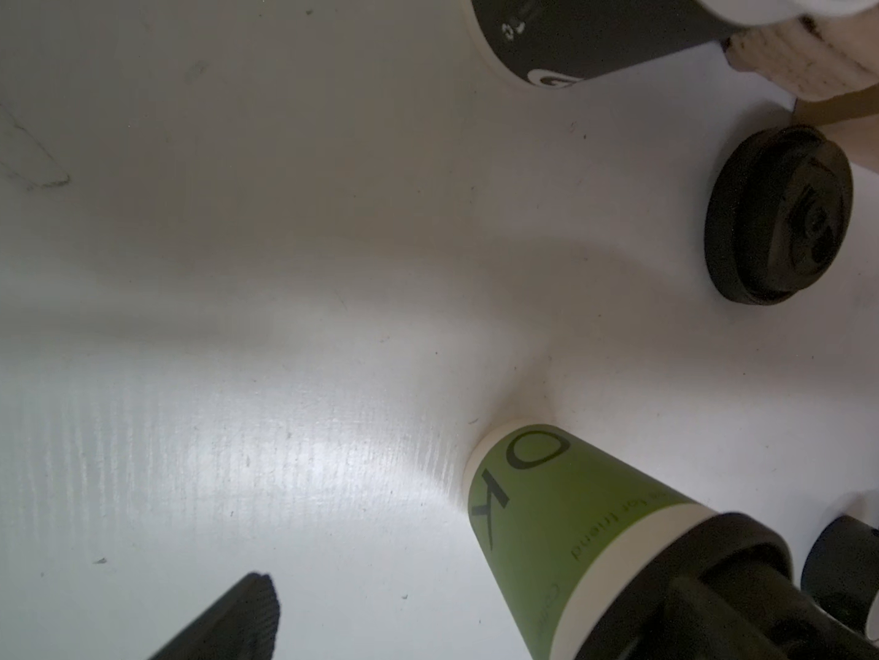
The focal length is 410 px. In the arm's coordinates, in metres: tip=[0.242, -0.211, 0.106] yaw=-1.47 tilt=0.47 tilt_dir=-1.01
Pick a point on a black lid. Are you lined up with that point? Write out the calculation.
Black lid: at (781, 198)
Going straight down, the gripper lands at: (373, 437)
Gap right in the image ~ 0.201 m
Gap up in the image ~ 0.098 m
Image right, in the arm's axes = (cos(yaw), sin(yaw)) = (cos(-1.47), sin(-1.47)) = (0.101, -0.995)
Image up, in the arm's axes = (-sin(yaw), cos(yaw)) = (0.995, 0.101)
Move = gap right * image right + gap up * image up = 0.201 * (0.101, -0.995) + 0.098 * (0.995, 0.101) = (0.118, -0.190) m
Target = tip + move = (0.242, -0.211) + (0.118, -0.190) = (0.360, -0.401) m
Distance to move = sqrt(0.118**2 + (-0.190)**2) = 0.224 m
Lined up (within 0.02 m)? 0.224 >= 0.02, so no
